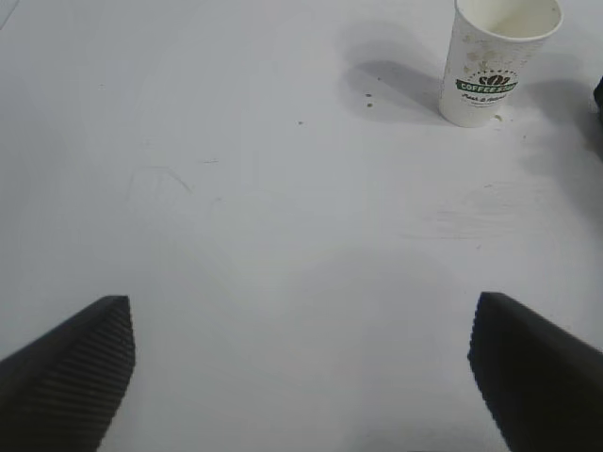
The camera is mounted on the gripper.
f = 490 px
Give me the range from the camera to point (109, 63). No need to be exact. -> 502 millimetres.
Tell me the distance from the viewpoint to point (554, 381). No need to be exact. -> 90 millimetres.
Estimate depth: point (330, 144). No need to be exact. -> 450 millimetres.
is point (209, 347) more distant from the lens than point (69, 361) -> Yes.
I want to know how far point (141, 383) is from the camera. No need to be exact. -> 338 millimetres.
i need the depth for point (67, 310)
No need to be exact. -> 365 millimetres.
